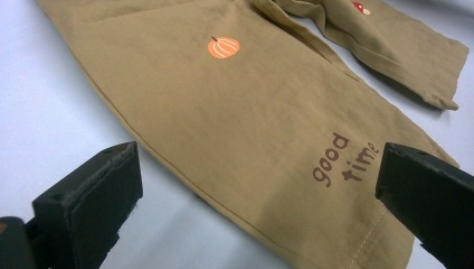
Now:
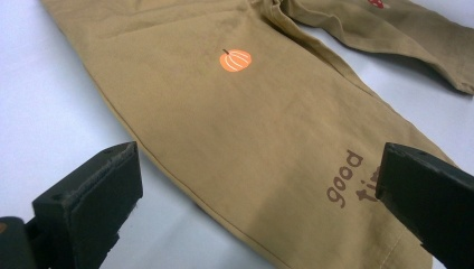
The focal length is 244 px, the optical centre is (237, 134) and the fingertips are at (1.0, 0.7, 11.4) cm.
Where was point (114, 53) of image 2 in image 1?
[100, 36]
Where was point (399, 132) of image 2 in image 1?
[385, 116]
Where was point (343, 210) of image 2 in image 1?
[329, 189]
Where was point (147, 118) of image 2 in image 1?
[132, 99]
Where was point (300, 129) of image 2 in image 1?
[287, 112]
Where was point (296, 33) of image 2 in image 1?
[284, 20]
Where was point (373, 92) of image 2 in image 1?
[360, 78]
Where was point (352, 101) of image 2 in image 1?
[339, 86]
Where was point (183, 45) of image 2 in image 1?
[171, 31]
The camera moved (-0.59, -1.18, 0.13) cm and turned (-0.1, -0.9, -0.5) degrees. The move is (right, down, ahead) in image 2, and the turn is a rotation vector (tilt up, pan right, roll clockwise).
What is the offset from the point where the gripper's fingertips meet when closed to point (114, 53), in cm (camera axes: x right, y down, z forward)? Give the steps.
Match in image 1: (100, 36)
Lens distortion: small
Corrected for the turn = (100, 36) rotated by (0.1, 0.9, 0.5) degrees = (106, 35)
Disparity in y = 35 − 53 = -18 px
Pixels from centre = 35 − 134 = -99 px
Depth = (focal length × move down − pixels from centre × move ahead) ÷ disparity = (244 × (-1.18) − (-99) × 0.13) ÷ (-18) = (-287.92 − (-12.87)) ÷ (-18) = -275.05 ÷ (-18) = 15.3 cm
Right of the camera = (x − centre x) × depth ÷ focal length = (114 − 237) × 15.3 ÷ 244 = -7.7 cm
Down from the camera = (y − centre y) × depth ÷ focal length = (53 − 134) × 15.3 ÷ 244 = -5.1 cm
Offset = (right, down, depth) − fingertips = (-7.7, -5.1, 15.3) − (1.0, 0.7, 11.4) = (-8.7, -5.8, 3.9) cm
Between the fingers? no
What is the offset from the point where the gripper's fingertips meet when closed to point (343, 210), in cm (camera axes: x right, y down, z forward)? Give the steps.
Match in image 1: (329, 189)
Lens distortion: small
Corrected for the turn = (329, 189) rotated by (0.1, 0.9, 0.5) degrees = (333, 190)
Disparity in y = 190 − 210 = -20 px
Pixels from centre = 190 − 134 = 56 px
Depth = (focal length × move down − pixels from centre × move ahead) ÷ disparity = (244 × (-1.18) − 56 × 0.13) ÷ (-20) = (-287.92 − 7.28) ÷ (-20) = -295.2 ÷ (-20) = 14.8 cm
Right of the camera = (x − centre x) × depth ÷ focal length = (343 − 237) × 14.8 ÷ 244 = 6.4 cm
Down from the camera = (y − centre y) × depth ÷ focal length = (210 − 134) × 14.8 ÷ 244 = 4.6 cm
Offset = (right, down, depth) − fingertips = (6.4, 4.6, 14.8) − (1.0, 0.7, 11.4) = (5.4, 3.9, 3.4) cm
Between the fingers? no
